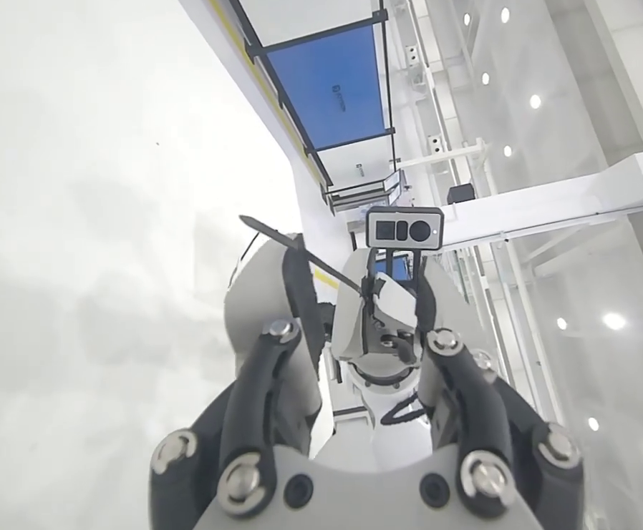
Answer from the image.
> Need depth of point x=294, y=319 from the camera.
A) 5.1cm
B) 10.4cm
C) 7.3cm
B
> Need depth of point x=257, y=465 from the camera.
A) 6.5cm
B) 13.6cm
A
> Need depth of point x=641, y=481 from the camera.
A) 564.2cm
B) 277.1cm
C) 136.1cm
B
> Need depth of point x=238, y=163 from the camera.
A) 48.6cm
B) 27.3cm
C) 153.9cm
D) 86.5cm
A
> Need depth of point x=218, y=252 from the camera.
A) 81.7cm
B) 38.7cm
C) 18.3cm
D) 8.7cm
B
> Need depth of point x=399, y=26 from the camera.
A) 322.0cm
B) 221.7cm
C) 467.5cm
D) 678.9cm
C
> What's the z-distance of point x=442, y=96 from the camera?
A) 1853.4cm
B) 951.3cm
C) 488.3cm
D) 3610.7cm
C
